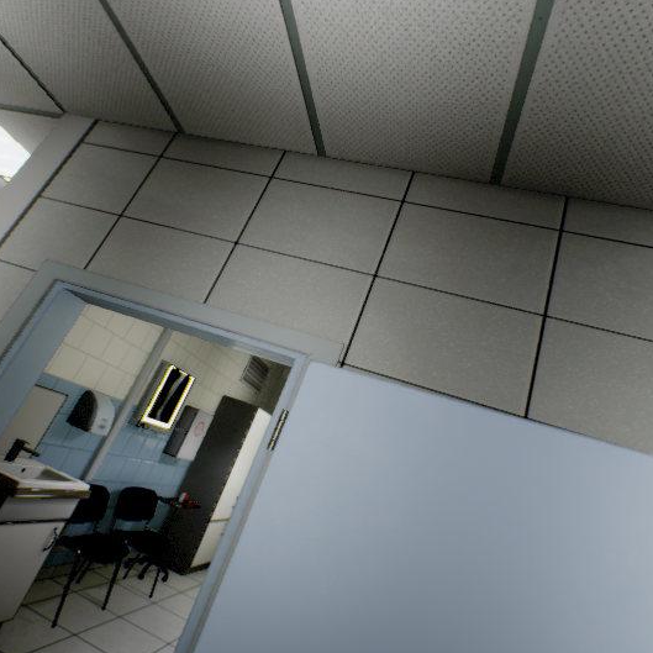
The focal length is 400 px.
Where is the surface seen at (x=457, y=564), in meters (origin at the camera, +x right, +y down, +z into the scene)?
(0.44, 0.80, 1.29)

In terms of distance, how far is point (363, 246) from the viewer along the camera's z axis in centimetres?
208

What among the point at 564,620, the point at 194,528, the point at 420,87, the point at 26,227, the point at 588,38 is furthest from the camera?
the point at 194,528

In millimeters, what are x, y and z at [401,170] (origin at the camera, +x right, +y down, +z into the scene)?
(437, -890, 2242)

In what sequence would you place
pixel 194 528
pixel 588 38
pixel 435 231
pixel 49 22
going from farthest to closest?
pixel 194 528
pixel 49 22
pixel 435 231
pixel 588 38

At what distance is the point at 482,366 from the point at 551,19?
4.29 feet

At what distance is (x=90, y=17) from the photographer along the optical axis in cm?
212

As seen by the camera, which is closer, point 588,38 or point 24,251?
point 588,38

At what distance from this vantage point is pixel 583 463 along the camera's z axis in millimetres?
1314

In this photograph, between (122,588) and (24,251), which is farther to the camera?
(122,588)

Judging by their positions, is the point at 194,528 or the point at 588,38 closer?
the point at 588,38

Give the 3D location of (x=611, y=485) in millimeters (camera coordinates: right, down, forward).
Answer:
(957, 533, 1265)

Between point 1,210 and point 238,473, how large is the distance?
3.96 meters

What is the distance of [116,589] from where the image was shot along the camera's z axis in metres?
3.87

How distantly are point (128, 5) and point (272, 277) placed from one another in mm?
1445

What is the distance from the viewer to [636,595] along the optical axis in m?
1.13

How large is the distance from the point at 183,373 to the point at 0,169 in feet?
9.22

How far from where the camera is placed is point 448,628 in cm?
123

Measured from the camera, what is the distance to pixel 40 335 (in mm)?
2285

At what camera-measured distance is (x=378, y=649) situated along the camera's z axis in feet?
4.12

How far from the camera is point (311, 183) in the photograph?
232 cm

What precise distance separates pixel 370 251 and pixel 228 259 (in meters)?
0.78

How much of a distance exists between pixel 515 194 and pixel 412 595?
1.90 meters
